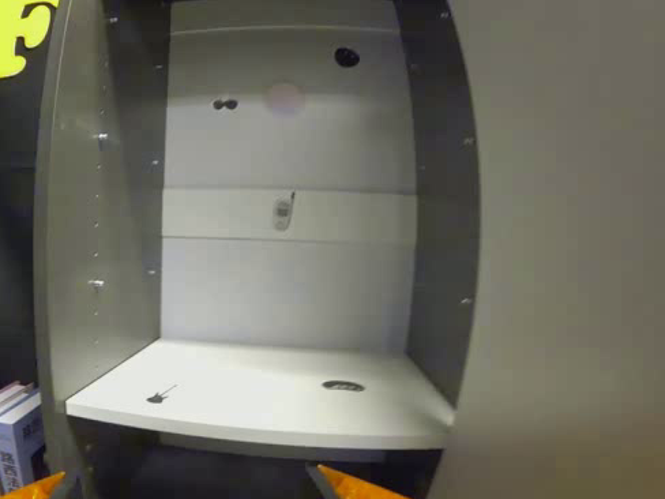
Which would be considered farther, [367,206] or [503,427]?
[367,206]

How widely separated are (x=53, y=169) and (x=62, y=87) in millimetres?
89

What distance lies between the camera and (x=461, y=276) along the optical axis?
1.383 ft

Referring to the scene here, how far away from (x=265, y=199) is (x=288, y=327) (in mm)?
202

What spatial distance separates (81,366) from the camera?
352mm

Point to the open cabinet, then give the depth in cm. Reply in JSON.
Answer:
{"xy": [267, 190], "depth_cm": 59.0}

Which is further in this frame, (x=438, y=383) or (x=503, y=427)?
(x=438, y=383)

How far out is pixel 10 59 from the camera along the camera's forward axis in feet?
2.35

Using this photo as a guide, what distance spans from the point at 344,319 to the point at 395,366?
110 mm

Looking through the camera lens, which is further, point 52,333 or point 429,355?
point 429,355

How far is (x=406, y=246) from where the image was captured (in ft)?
1.96

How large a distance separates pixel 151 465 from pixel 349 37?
794 mm

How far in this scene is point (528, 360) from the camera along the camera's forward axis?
0.853ft

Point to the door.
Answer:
(622, 231)

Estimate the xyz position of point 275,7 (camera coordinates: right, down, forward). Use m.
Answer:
(-0.054, -0.439, 0.603)

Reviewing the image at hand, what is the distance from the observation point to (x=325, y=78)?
0.60 meters

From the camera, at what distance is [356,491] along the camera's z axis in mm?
125

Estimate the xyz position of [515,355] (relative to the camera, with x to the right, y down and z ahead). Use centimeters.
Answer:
(12.9, 7.5, 27.3)

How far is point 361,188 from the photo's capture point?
59.8 centimetres
